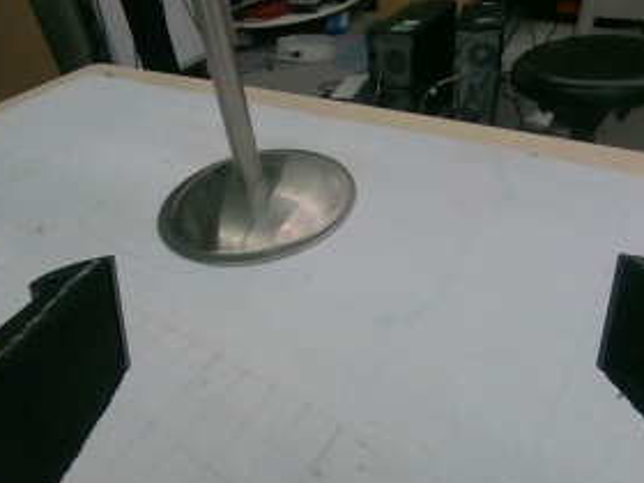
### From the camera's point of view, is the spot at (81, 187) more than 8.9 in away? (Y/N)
Y

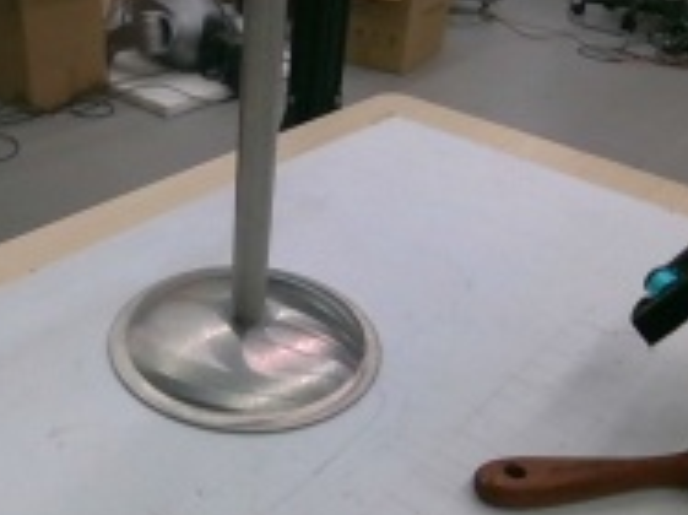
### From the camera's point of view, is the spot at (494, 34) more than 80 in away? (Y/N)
Y

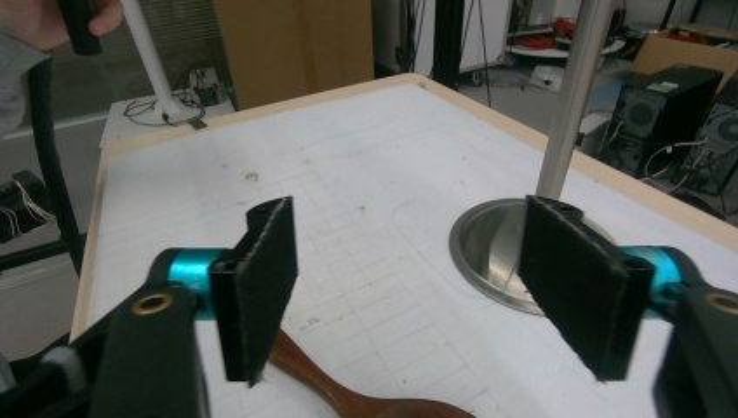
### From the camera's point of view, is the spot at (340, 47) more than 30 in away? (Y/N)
Y

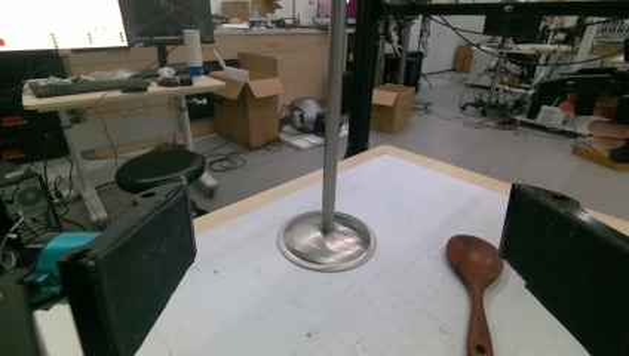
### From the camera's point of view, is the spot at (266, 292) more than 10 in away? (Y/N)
Y

